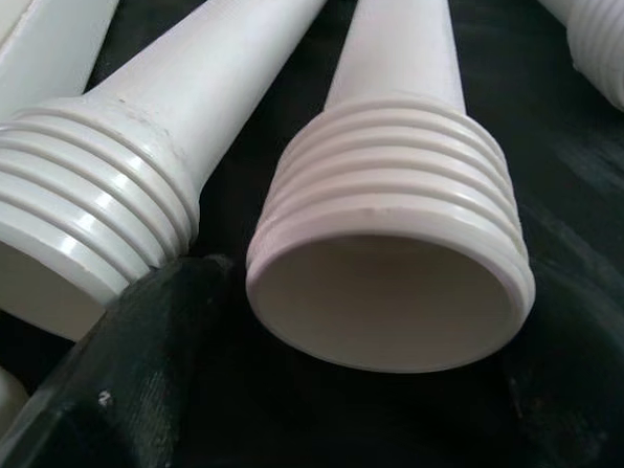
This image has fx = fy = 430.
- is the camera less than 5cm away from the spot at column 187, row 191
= no
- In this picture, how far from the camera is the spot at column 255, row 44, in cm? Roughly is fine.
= 12
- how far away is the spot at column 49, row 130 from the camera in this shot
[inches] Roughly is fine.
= 3
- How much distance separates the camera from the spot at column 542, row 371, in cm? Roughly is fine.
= 7
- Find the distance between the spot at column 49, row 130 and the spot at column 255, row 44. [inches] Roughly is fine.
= 3
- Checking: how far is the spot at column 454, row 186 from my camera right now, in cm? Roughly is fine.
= 6
